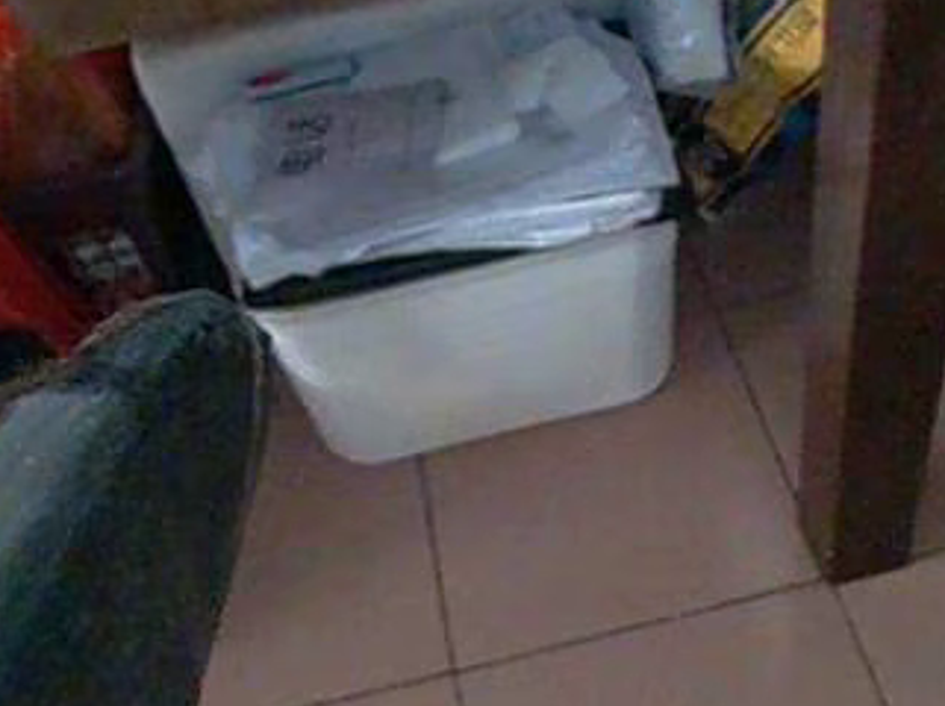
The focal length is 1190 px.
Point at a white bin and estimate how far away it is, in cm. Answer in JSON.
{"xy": [454, 298], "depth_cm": 84.8}
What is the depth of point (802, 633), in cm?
84.0
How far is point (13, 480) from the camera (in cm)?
6.9
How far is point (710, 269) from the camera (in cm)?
107.2
